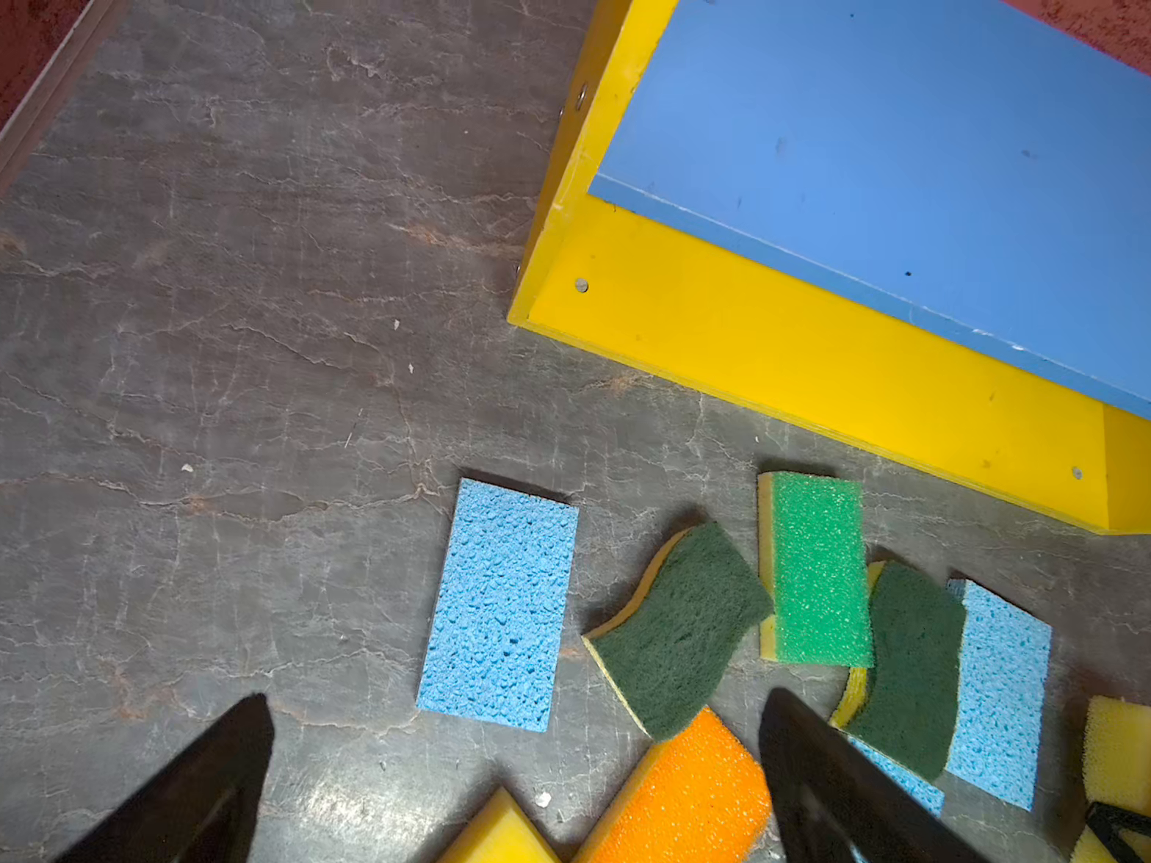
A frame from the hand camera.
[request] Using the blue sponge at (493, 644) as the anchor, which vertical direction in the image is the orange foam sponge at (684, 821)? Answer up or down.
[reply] down
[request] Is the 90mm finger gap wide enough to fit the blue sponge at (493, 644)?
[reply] yes
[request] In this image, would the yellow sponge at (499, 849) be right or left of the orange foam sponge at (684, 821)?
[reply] left
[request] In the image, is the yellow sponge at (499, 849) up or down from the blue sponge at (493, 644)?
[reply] down
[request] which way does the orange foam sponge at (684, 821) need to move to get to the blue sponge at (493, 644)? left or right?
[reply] left
